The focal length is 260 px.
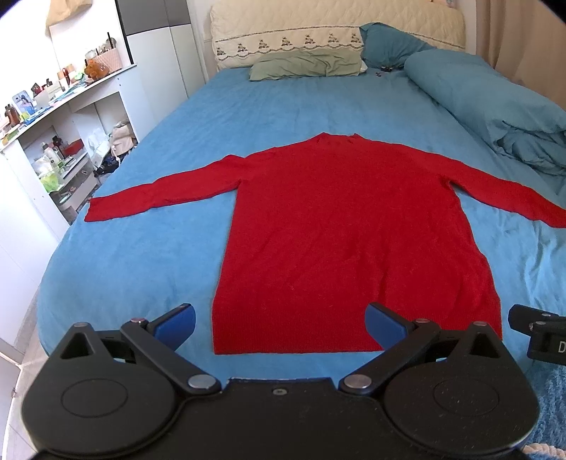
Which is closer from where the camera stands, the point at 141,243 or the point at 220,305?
the point at 220,305

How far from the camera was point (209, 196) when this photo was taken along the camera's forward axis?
0.53 m

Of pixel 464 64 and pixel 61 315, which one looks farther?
pixel 464 64

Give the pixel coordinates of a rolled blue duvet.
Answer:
(495,103)

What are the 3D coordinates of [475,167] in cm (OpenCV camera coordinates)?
(50.4, -19.9, 51.4)

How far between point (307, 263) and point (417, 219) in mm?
215

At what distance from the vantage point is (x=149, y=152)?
72.8 cm

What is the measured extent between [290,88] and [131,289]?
1.06 m

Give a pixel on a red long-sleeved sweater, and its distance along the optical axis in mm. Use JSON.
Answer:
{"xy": [347, 226], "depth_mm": 419}

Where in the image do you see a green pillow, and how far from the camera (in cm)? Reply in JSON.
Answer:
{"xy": [307, 63], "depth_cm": 116.1}

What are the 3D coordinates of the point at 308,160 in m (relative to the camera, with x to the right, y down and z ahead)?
(0.065, -0.191, 0.571)

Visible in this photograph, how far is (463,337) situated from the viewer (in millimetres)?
72

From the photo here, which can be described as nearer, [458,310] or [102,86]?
[458,310]

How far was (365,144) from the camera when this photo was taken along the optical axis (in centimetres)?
61.0

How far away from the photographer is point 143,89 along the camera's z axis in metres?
1.03

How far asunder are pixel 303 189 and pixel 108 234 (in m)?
0.44

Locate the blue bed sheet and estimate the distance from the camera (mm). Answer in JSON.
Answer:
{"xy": [148, 255], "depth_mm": 440}

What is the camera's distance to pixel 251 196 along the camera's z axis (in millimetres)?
503

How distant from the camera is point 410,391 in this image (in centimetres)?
5.2

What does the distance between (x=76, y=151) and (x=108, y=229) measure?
878 millimetres

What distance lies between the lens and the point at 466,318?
0.28 metres
